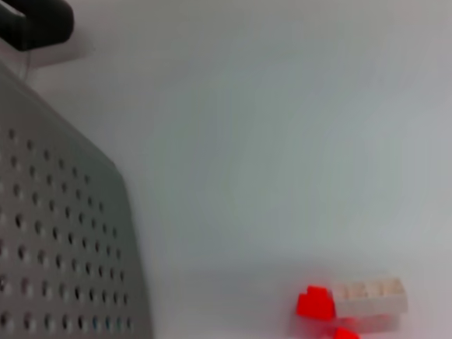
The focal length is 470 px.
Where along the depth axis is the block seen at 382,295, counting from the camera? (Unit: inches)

8.1 in.

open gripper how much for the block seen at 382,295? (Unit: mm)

16 mm.

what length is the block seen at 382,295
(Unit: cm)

3.0 cm.

